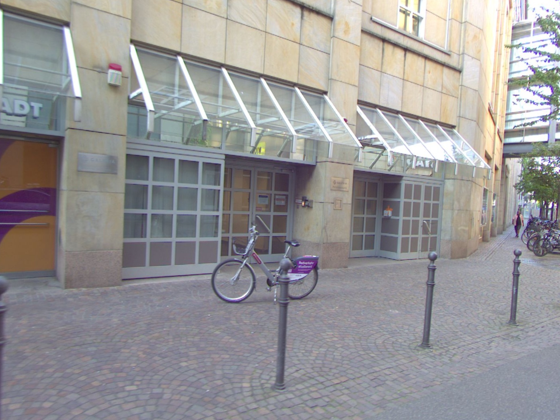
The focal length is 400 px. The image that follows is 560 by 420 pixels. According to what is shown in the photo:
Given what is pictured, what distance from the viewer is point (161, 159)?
7284 mm

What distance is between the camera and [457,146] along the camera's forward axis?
39.7ft

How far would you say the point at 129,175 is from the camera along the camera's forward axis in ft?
22.7

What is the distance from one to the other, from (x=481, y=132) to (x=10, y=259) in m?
15.4

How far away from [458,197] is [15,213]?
1153 centimetres

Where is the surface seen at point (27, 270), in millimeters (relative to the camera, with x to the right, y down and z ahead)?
(-4261, 983, 6560)

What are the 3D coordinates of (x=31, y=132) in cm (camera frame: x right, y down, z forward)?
(-406, -122, 640)

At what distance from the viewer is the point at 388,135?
34.8ft

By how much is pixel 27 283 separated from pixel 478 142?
14.7 m

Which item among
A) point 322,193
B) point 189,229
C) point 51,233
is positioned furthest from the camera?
point 322,193

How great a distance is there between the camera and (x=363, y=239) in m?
12.0

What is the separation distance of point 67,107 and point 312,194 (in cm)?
552

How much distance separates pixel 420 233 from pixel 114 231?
895cm

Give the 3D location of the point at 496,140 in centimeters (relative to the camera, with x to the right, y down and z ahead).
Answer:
(1269, -388, 2361)

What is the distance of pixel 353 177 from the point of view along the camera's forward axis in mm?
11229

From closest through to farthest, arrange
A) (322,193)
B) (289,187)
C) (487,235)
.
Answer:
1. (322,193)
2. (289,187)
3. (487,235)

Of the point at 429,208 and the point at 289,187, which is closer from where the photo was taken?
the point at 289,187

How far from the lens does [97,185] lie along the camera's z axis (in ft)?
20.3

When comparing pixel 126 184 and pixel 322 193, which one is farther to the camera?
pixel 322 193

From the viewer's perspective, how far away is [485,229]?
19629 mm

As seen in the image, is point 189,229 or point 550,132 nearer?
point 189,229

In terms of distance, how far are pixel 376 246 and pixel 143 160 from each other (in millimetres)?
7388

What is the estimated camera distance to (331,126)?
8854 millimetres
